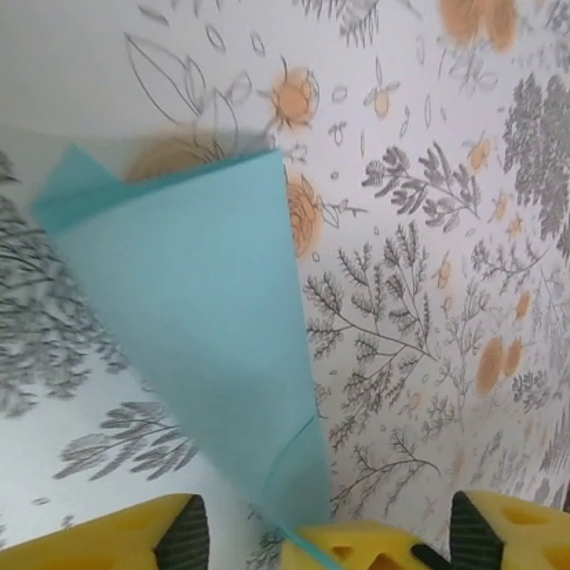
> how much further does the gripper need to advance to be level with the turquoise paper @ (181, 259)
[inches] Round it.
3 inches.
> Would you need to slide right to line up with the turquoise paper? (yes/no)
No.
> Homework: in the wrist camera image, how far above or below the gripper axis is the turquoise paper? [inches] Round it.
Up by 1 inch.
